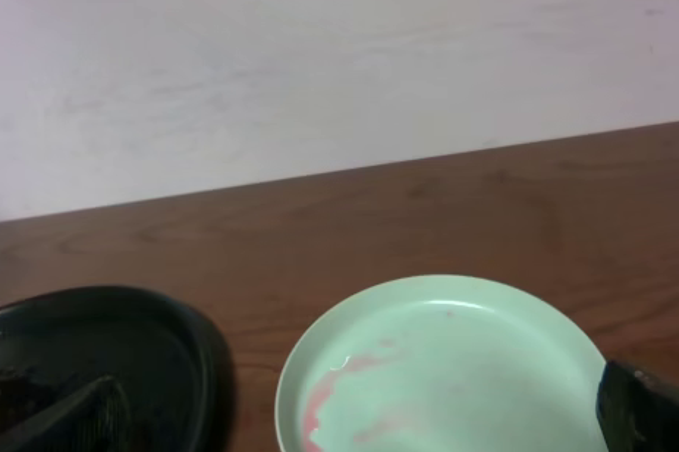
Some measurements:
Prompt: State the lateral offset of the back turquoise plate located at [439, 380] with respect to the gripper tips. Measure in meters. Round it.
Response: Right 0.05 m.

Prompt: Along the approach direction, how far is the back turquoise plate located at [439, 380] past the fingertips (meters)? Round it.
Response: Around 0.15 m.

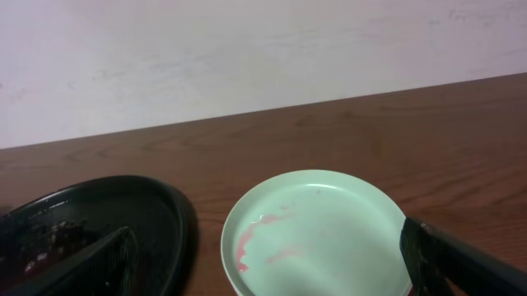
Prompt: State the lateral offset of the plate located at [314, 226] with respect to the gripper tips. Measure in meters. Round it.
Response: Right 0.06 m.

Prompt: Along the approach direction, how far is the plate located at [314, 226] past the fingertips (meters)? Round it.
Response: Around 0.16 m.

